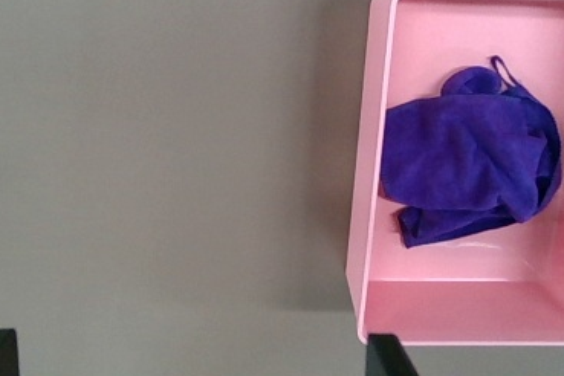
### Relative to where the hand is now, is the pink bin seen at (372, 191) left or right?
right

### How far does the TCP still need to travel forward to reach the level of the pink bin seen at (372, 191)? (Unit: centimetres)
35.3 cm

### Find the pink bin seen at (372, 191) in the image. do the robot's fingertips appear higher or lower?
lower

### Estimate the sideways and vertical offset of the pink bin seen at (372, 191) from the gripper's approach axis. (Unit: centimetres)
right 13.2 cm, then down 3.5 cm

